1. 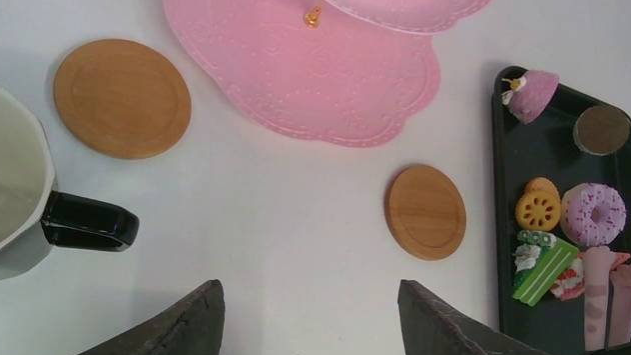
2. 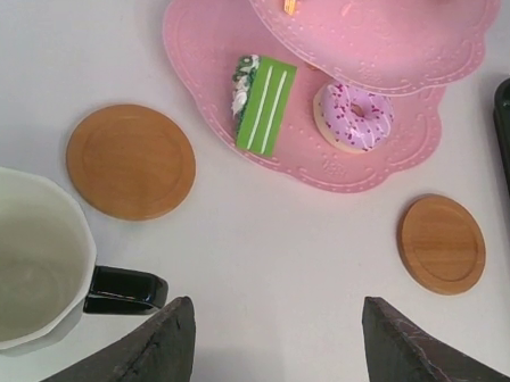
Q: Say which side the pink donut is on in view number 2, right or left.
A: right
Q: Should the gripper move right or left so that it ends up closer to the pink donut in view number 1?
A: right
